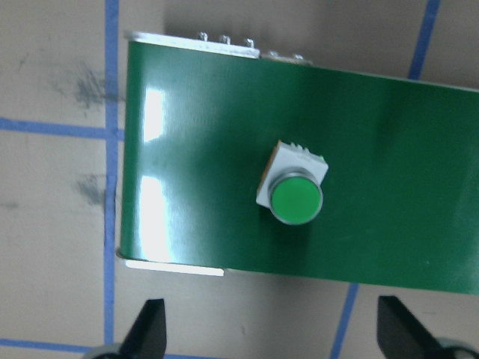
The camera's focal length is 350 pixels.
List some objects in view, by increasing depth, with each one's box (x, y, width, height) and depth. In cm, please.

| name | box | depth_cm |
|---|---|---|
| green push button | [270, 174, 53, 50] | 21.1 |
| green board | [119, 42, 360, 252] | 23.6 |

